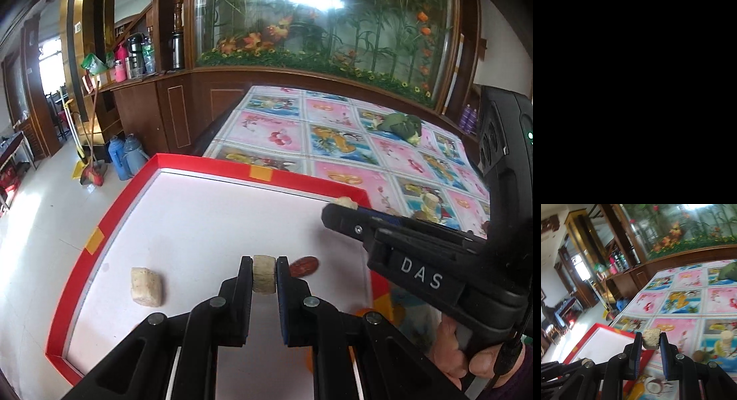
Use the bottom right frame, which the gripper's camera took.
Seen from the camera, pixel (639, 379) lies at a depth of 18 cm.
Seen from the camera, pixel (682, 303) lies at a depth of 32 cm.
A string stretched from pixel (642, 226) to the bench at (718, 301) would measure 137 cm.
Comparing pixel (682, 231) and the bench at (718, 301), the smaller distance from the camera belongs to the bench at (718, 301).
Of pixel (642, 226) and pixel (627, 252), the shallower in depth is pixel (642, 226).
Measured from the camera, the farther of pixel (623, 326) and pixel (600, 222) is pixel (600, 222).
